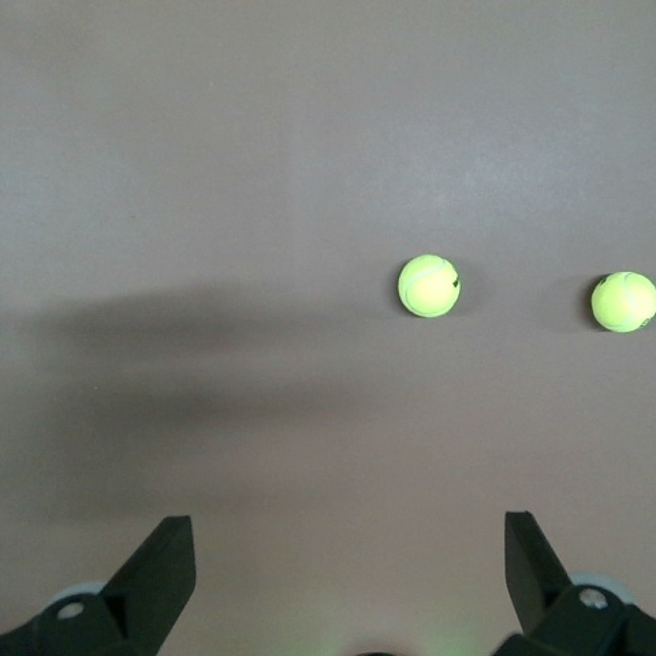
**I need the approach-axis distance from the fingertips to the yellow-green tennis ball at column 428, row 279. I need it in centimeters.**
About 39.7cm

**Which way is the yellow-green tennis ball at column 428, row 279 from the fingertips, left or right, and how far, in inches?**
2.4in to the right

